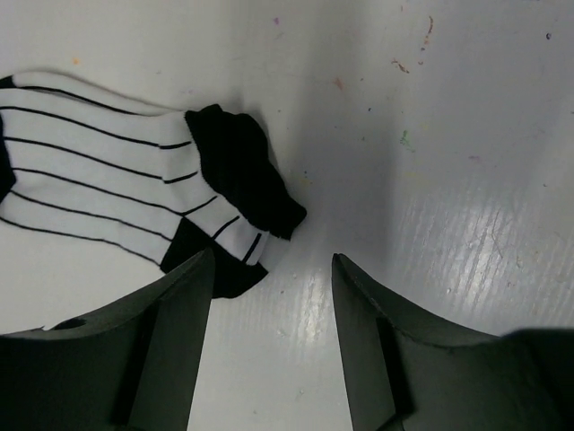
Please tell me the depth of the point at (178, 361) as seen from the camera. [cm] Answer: roughly 10 centimeters
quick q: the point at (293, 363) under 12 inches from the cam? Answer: yes
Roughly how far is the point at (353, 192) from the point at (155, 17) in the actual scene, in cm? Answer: roughly 13 centimeters
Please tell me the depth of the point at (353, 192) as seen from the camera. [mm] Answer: roughly 165 millimeters
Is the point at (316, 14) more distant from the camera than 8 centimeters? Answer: yes
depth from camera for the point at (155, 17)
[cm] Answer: roughly 18 centimeters
